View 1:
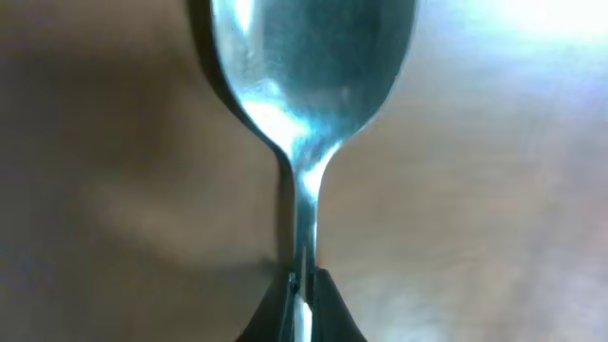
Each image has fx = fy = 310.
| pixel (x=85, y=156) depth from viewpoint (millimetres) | 84 |
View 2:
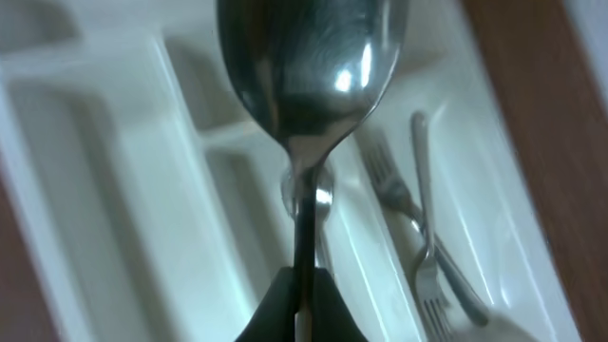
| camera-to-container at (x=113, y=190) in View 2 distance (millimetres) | 237 |
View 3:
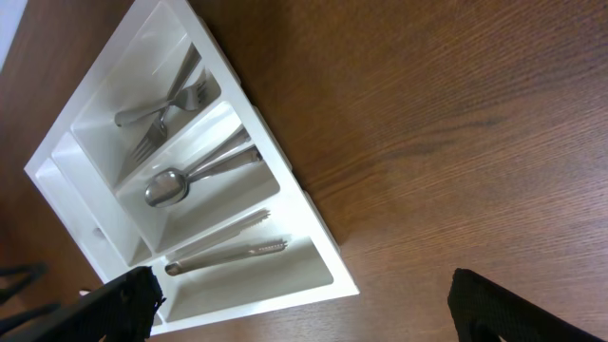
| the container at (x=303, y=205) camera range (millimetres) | 275 |
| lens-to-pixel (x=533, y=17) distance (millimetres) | 206 |
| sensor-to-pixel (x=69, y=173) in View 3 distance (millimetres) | 447 |
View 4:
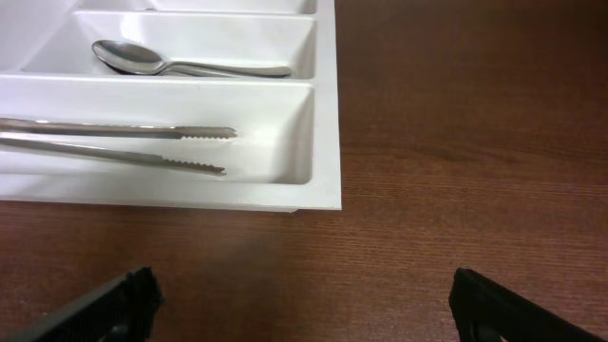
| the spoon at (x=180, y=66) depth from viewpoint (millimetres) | 312 |
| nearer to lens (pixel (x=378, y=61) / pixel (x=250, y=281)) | pixel (x=250, y=281) |
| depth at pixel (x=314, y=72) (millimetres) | 245 |
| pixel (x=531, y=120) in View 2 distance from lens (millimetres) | 299 |
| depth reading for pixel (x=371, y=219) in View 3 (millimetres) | 310 |
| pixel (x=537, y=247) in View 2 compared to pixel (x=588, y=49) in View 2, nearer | pixel (x=537, y=247) in View 2 |
